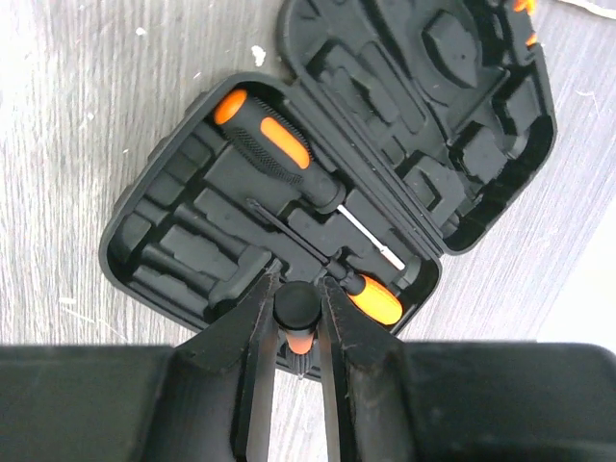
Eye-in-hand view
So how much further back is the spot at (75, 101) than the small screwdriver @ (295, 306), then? Something like 7.6 centimeters.
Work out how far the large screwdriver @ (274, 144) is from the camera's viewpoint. The large screwdriver @ (274, 144) sits about 20.5 centimeters away.
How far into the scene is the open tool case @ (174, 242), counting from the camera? About 21.4 centimeters from the camera.
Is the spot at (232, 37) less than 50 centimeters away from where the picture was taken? Yes.
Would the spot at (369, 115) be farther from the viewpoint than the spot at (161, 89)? Yes.
